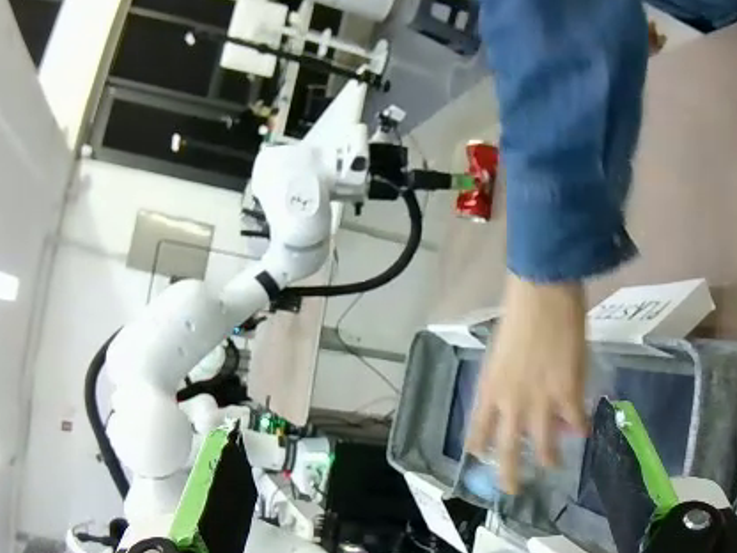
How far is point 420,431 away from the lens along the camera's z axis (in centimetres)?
94.8

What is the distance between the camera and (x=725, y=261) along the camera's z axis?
1.647 ft

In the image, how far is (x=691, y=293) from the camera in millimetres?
474

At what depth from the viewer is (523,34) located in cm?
38.1

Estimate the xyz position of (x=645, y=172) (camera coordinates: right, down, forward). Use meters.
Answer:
(0.291, -0.110, 0.632)

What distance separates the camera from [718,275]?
511 mm

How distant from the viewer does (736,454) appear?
1.380 ft

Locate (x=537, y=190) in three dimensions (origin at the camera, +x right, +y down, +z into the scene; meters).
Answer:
(0.107, -0.055, 0.398)

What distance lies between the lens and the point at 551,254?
1.317 ft

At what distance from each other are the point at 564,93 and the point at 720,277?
252mm

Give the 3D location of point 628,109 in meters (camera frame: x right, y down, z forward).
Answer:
(0.163, -0.106, 0.376)

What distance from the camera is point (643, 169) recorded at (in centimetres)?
63.3

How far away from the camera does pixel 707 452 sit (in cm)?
41.3
